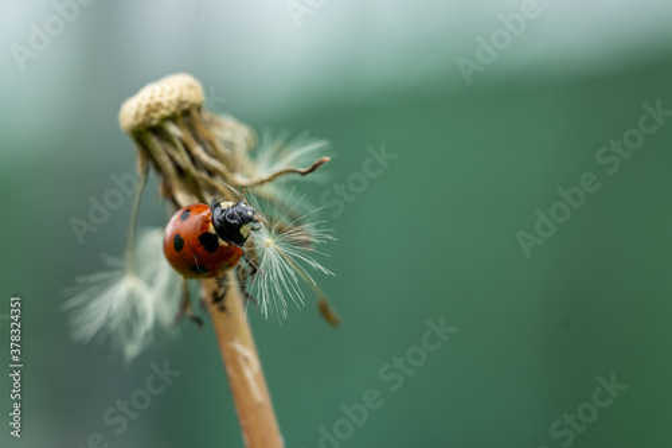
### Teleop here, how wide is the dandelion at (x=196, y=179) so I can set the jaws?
0.019 m.

